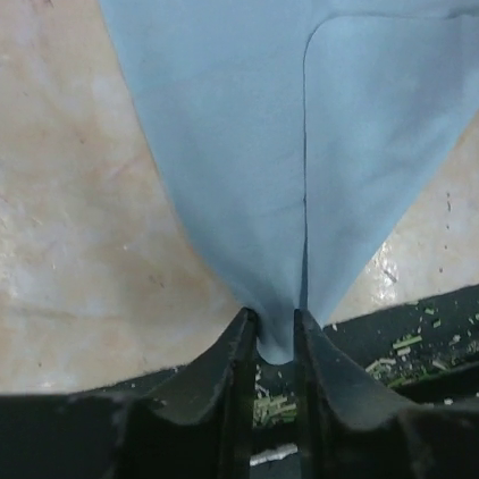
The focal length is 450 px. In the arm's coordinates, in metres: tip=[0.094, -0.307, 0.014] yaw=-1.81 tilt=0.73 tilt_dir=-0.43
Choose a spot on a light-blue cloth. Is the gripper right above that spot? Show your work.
Light-blue cloth: at (302, 111)
Where the gripper would land: (273, 315)
Error right in the image ≈ 0.010 m
Error up in the image ≈ 0.067 m
Image right, in the arm's axes = (cos(yaw), sin(yaw)) = (cos(-1.81), sin(-1.81)) = (-0.237, -0.972)
Image up, in the arm's axes = (-sin(yaw), cos(yaw)) = (0.972, -0.237)
Move = error right * image right + error up * image up = 0.010 * (-0.237, -0.972) + 0.067 * (0.972, -0.237) = (0.063, -0.026) m
Goal = tip + move = (0.094, -0.307) + (0.063, -0.026) = (0.157, -0.333) m
Length of the move = sqrt(0.063^2 + (-0.026)^2) = 0.068 m
Lined up (within 0.02 m)? 0.068 >= 0.02, so no
